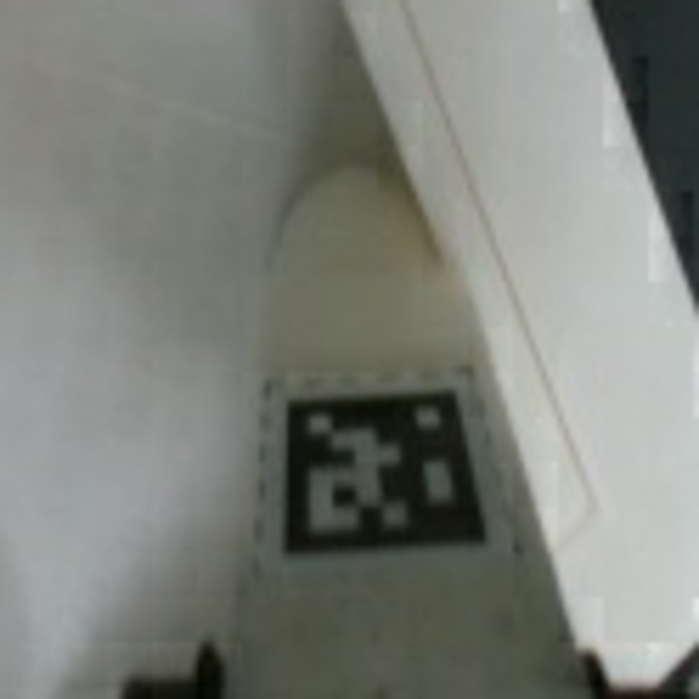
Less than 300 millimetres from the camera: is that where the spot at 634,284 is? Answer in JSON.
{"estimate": true}
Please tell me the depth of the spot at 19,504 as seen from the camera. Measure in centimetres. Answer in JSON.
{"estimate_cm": 16.9}
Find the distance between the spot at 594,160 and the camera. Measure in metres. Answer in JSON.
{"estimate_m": 0.124}
